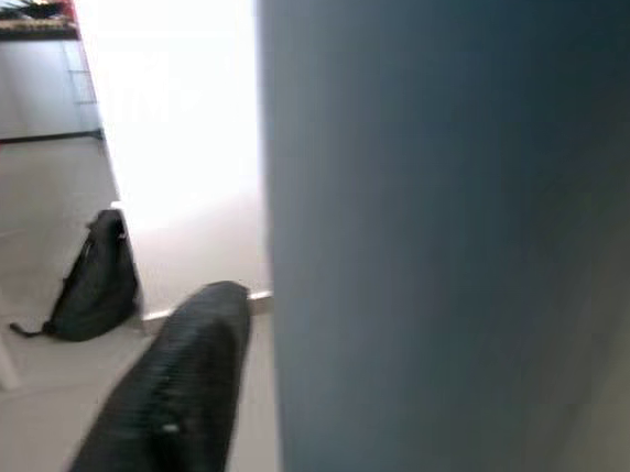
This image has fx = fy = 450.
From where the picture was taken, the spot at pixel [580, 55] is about 46 mm away.
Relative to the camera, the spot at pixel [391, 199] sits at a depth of 56 mm.
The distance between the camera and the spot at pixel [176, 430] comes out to 61 mm.
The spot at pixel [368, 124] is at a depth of 55 mm.
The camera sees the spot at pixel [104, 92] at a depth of 933 mm.
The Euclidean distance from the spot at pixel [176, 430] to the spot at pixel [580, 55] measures 66 mm.
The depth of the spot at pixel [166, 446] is 60 mm.
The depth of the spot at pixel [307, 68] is 58 mm.
